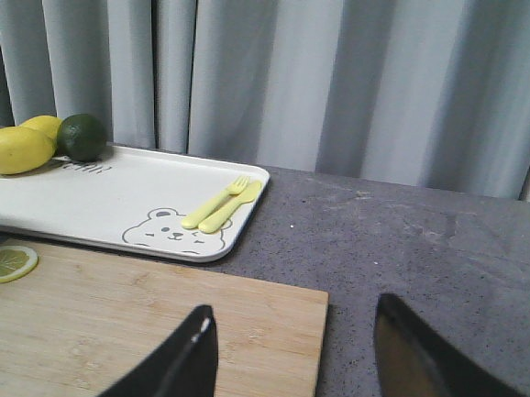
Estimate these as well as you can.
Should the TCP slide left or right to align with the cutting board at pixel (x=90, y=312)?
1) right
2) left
2
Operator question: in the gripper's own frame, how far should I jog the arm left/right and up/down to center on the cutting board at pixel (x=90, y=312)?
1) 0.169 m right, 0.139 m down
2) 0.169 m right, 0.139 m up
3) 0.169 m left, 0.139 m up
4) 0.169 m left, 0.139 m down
4
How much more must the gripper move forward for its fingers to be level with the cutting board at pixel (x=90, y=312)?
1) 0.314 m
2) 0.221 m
2
